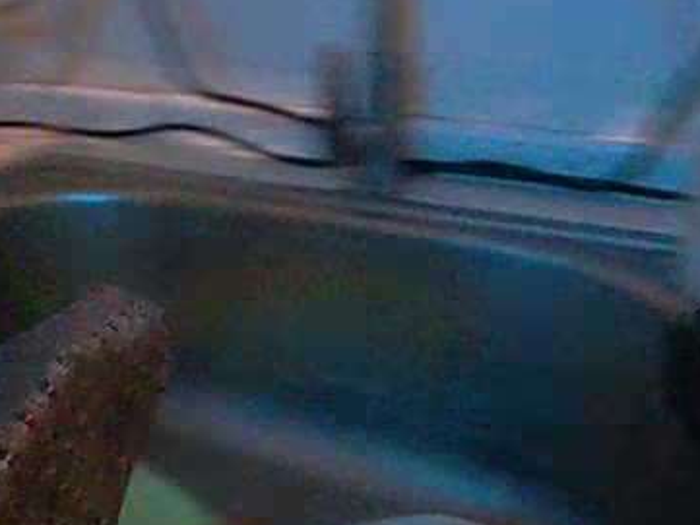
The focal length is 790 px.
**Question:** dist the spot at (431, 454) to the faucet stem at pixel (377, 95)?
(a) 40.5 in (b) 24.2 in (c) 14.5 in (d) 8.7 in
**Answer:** d

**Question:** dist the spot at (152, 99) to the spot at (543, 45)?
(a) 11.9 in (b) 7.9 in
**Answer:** a

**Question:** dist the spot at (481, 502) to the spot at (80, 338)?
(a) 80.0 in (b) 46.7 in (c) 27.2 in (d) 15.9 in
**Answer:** d

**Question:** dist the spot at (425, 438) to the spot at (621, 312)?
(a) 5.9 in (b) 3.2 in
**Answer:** a

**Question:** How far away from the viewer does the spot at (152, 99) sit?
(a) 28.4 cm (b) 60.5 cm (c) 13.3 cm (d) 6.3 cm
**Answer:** b

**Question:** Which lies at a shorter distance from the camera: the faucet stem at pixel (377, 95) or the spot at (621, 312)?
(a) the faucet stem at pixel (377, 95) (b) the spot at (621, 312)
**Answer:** b

